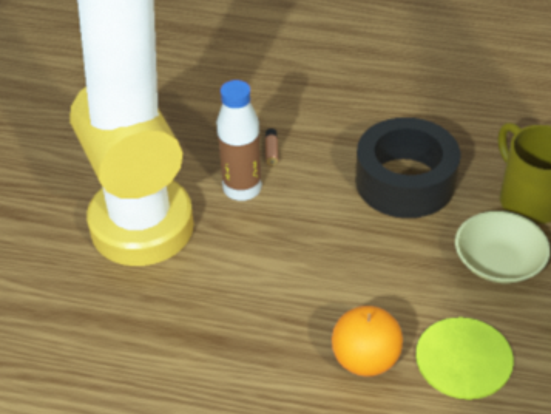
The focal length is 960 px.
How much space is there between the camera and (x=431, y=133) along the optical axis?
1.088 meters

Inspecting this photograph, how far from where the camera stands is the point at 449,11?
1331 millimetres

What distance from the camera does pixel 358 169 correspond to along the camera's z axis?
1.069 meters

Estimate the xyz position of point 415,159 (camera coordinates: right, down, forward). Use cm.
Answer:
(16.4, -5.5, 112.6)

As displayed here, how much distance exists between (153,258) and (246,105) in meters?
0.187

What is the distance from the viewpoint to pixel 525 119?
1.173 meters

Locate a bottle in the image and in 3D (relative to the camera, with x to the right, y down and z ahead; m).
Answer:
(238, 142), at (-0.039, -0.068, 1.027)

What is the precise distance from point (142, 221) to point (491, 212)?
1.218 ft

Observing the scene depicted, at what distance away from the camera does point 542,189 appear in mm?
1015

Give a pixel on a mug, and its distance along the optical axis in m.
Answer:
(531,184), 1.015 m

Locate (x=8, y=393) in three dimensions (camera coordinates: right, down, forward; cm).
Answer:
(-25.5, 17.7, 91.8)

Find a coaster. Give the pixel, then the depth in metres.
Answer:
(465, 357), 0.928 metres

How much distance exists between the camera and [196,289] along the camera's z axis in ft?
3.284

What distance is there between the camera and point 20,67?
1.265m

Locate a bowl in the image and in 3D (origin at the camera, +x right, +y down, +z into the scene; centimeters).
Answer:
(502,246), at (24.3, 4.2, 102.7)

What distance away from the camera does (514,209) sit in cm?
105.2
